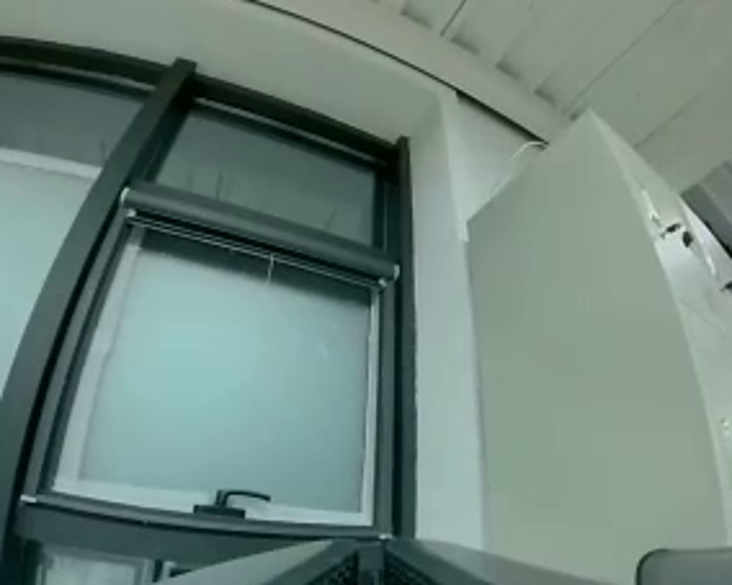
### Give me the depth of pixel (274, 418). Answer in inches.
37.0

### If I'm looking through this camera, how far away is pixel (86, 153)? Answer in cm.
111.0

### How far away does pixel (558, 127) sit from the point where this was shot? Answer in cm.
172.8

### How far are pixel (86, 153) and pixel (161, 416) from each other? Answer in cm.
91.4

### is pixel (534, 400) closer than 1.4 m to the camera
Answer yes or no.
yes

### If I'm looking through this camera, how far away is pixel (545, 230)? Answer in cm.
72.7

